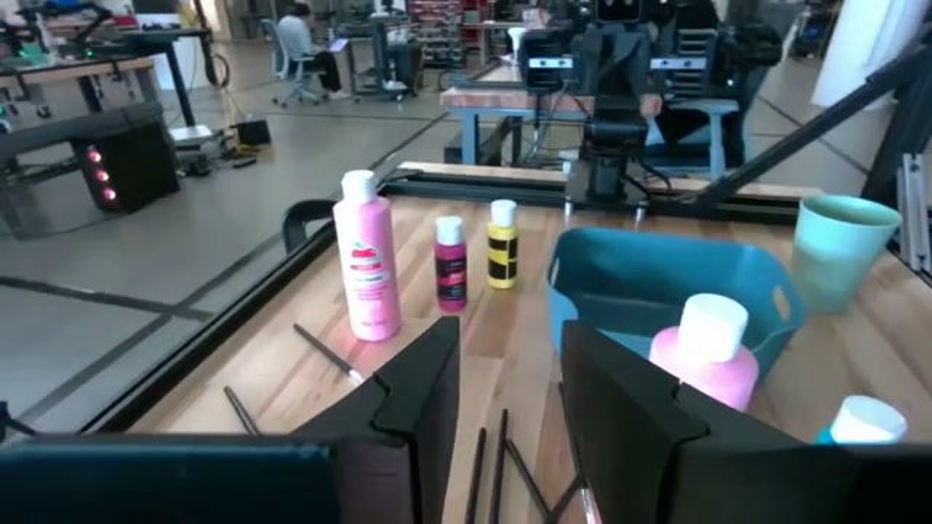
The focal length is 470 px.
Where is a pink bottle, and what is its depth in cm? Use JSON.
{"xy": [360, 211], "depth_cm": 40.2}
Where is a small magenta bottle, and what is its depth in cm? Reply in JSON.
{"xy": [452, 245], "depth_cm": 47.3}
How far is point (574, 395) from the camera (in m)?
0.093
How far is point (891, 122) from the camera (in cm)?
61.1
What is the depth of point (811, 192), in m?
0.771
